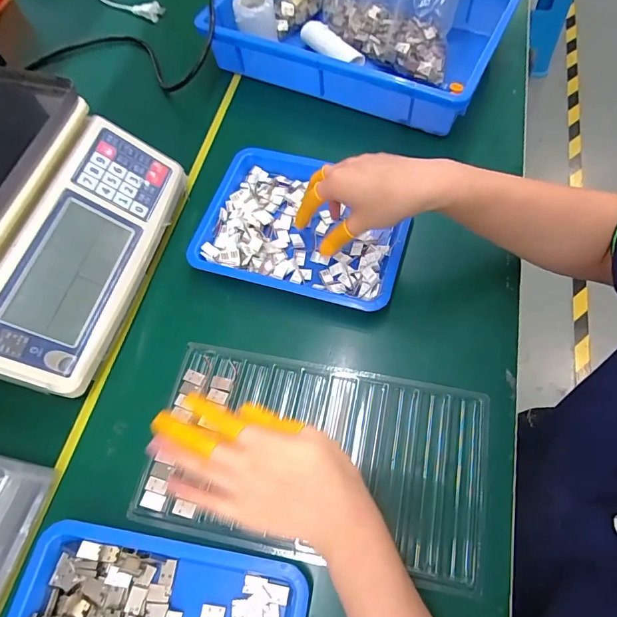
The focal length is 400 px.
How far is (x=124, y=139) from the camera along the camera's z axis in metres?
0.452

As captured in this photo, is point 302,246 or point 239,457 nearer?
point 239,457

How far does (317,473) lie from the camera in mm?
271

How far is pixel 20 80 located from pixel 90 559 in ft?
1.498

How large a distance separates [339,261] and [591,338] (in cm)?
106.8

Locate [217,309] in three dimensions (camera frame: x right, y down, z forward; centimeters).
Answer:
(-9.6, 0.4, 43.8)

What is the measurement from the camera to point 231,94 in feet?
1.965

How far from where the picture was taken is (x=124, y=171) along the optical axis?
0.441 meters

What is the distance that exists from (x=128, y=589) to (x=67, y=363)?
0.198m

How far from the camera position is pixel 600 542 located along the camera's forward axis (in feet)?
0.678

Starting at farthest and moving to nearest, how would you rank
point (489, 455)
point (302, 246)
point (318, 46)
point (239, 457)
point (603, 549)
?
point (318, 46), point (302, 246), point (489, 455), point (239, 457), point (603, 549)

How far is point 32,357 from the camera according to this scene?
0.355m

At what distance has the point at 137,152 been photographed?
17.93 inches

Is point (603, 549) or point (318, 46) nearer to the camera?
point (603, 549)

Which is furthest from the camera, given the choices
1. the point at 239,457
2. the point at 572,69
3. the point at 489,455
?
the point at 572,69

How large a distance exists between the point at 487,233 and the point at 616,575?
0.268 m

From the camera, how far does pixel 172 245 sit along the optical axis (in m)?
0.497

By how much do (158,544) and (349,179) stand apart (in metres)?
0.336

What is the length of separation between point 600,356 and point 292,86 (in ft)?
3.673

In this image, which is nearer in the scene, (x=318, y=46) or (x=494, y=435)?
(x=494, y=435)

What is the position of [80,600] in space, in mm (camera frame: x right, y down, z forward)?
(-173, 224, 298)

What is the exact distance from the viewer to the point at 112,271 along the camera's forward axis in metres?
0.408

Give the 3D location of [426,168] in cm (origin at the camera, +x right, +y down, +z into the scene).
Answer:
(9.9, -11.4, 33.7)
